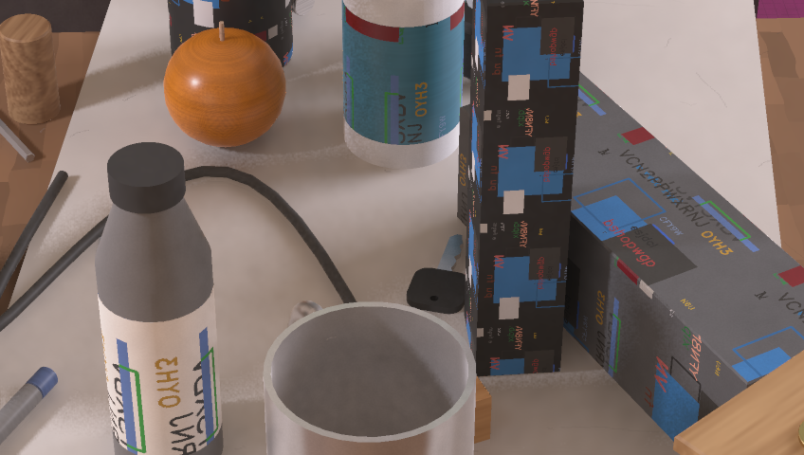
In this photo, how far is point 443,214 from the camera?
107.1 centimetres

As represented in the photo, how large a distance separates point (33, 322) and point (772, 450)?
15.31 inches

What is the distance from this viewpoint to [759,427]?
769mm

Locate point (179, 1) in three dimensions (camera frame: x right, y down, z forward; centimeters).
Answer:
(-11.6, -11.8, 113.5)

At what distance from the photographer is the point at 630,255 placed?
93.8cm

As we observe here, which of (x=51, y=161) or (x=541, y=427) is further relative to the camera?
(x=51, y=161)

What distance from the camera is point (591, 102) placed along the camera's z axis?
1.031 metres

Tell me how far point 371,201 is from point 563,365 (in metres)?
0.152

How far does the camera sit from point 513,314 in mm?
954

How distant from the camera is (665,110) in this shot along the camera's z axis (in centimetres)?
114.5

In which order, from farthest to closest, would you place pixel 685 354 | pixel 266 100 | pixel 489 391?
pixel 266 100 → pixel 489 391 → pixel 685 354

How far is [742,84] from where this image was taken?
1.164 m

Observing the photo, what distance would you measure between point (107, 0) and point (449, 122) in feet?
1.817

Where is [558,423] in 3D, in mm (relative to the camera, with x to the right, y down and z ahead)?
(69, 86, 952)

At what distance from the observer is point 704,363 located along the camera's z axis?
2.944 ft

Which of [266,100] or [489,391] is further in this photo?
[266,100]

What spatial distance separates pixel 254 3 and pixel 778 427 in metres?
0.457
